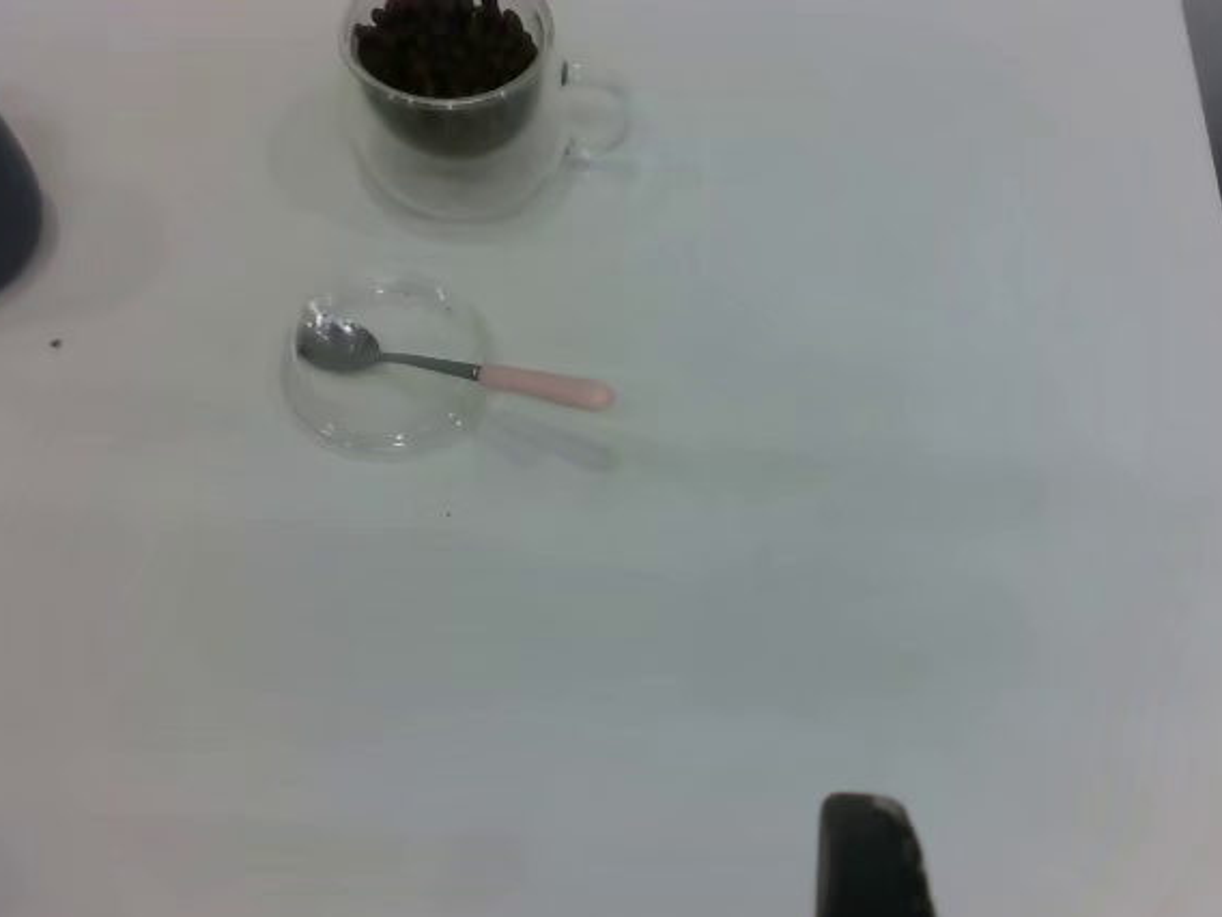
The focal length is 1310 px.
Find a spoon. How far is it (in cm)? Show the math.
Location: (340, 345)
Edges: (298, 335), (601, 410)
Apparent size = sqrt((601 - 298)^2 + (410 - 335)^2) = 312 px
Actual size: about 13.0 cm
Distance from the camera = focal length * actual size / apparent size = 1310 * 13.0 / 312 = 54.6 cm
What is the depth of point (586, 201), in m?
0.582
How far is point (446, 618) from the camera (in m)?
0.487
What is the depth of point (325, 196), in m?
0.574
